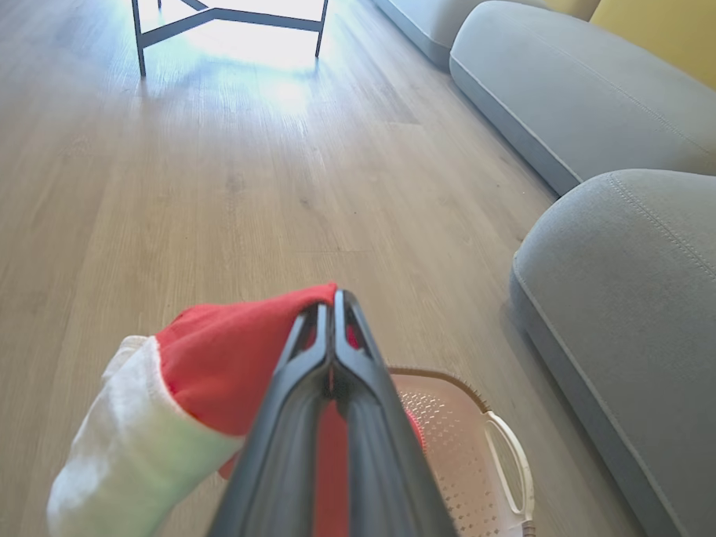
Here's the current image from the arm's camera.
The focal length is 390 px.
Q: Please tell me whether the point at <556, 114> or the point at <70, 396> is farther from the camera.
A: the point at <556, 114>
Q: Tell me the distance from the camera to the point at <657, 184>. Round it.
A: about 21 inches
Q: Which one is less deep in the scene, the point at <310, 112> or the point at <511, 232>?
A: the point at <511, 232>
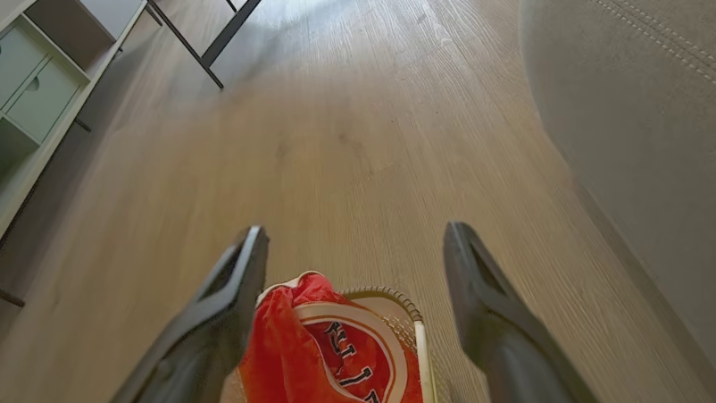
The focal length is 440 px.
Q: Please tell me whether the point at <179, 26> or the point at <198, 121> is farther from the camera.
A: the point at <179, 26>
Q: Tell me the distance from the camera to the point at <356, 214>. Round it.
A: about 31 inches
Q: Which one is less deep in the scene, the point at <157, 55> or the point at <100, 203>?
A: the point at <100, 203>
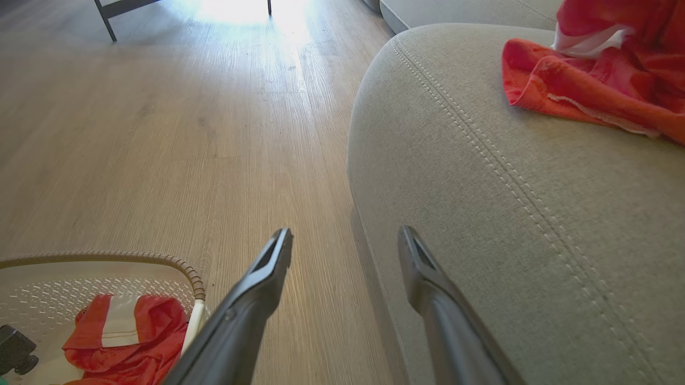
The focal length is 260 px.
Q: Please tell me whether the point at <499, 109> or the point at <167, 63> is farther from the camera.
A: the point at <167, 63>
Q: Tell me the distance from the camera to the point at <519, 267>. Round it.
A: about 6 inches
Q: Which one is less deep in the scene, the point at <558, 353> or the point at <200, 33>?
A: the point at <558, 353>
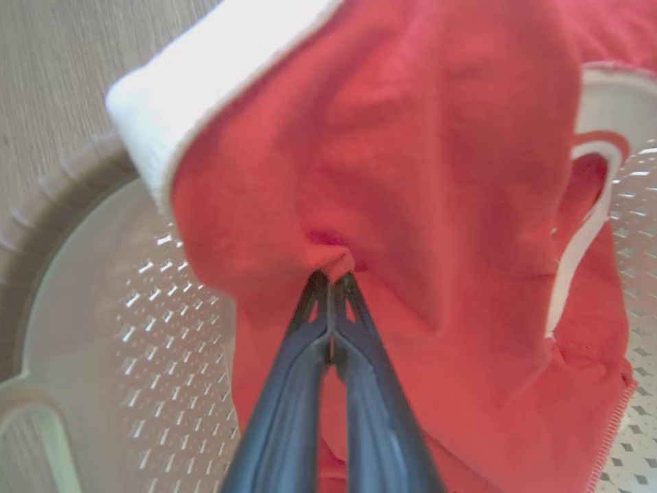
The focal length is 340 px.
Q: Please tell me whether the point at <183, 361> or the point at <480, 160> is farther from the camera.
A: the point at <183, 361>
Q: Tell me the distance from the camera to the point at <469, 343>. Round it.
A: about 5 inches
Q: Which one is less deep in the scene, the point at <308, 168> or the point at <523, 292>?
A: the point at <308, 168>
